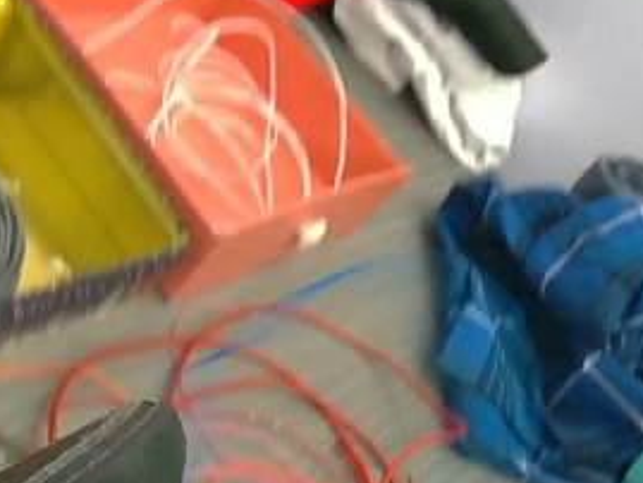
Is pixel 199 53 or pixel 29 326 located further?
pixel 199 53

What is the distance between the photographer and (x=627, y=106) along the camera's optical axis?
80.9 centimetres

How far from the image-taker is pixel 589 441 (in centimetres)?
59.1

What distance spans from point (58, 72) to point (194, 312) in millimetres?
138

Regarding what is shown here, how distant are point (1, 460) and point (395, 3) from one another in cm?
49.1

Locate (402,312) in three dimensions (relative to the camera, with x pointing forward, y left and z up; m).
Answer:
(0.625, -0.055, -0.047)

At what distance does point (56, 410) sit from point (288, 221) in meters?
0.161

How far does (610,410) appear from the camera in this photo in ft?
1.920

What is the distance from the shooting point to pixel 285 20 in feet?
2.105

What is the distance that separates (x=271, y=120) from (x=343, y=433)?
0.773 ft

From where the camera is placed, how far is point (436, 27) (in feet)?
2.479

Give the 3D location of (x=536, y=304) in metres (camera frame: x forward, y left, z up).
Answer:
(0.644, -0.151, -0.044)

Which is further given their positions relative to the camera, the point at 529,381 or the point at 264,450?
the point at 529,381

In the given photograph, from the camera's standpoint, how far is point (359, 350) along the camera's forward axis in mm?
574

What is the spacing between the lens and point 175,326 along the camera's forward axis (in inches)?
19.80

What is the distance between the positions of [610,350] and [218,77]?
318 millimetres

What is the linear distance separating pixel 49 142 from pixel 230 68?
0.181 m

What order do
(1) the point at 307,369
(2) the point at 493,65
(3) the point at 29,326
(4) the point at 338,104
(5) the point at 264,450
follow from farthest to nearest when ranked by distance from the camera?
(2) the point at 493,65 → (4) the point at 338,104 → (1) the point at 307,369 → (5) the point at 264,450 → (3) the point at 29,326

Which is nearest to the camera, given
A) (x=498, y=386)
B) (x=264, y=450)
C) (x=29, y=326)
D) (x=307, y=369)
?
(x=29, y=326)

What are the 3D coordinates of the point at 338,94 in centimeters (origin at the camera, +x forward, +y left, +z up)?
(62.3, -1.3, 9.4)

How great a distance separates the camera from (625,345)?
0.599 metres

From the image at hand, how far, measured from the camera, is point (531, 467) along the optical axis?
1.901 feet
